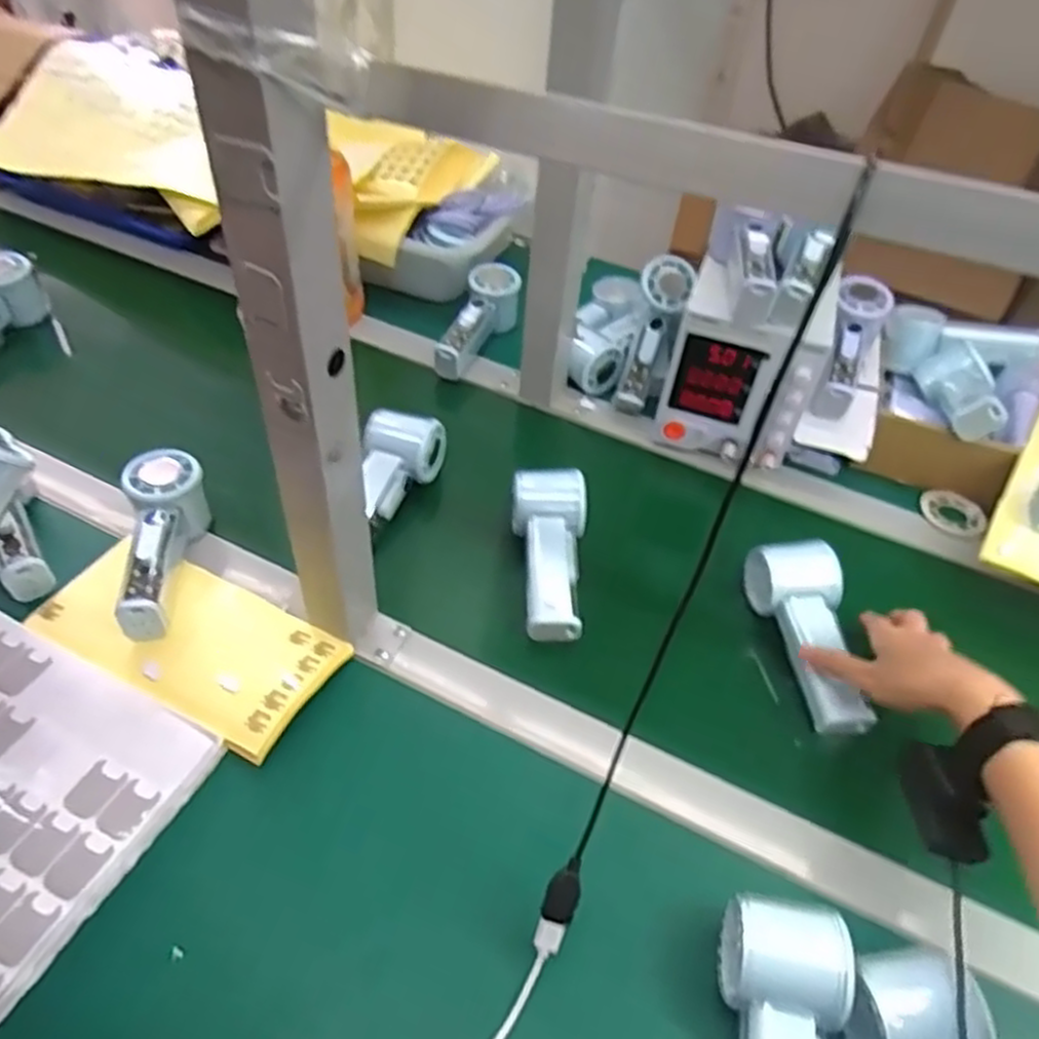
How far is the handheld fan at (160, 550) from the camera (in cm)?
57.1
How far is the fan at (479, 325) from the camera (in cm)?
82.4
